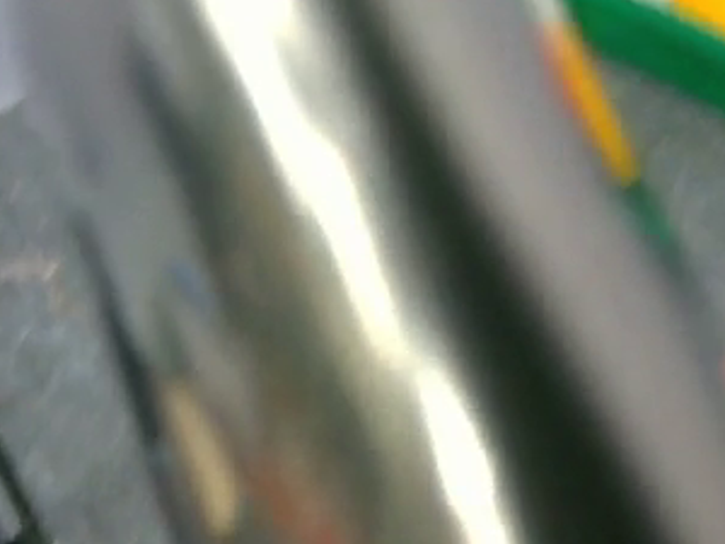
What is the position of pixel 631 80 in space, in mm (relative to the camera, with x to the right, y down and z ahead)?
(151, -107, 527)

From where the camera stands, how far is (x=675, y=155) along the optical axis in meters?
0.489

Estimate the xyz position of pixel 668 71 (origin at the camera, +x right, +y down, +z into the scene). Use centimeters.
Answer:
(16.4, -10.8, 50.1)

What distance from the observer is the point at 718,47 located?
0.442 metres

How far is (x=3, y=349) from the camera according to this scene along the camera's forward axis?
535mm

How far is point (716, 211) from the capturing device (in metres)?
0.461

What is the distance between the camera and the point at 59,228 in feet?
1.899

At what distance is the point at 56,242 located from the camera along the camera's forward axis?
1.882 feet

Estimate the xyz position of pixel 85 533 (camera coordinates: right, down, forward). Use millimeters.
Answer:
(-128, 122, 453)

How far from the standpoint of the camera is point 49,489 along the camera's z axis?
0.472m

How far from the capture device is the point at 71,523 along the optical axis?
1.501 ft

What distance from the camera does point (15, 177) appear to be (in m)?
0.614
